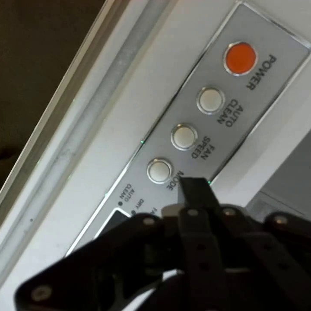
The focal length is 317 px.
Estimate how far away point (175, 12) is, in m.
0.167
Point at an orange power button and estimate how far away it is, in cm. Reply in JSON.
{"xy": [240, 58], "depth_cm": 16.9}
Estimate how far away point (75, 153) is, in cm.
21.0
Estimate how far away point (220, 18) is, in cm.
16.5
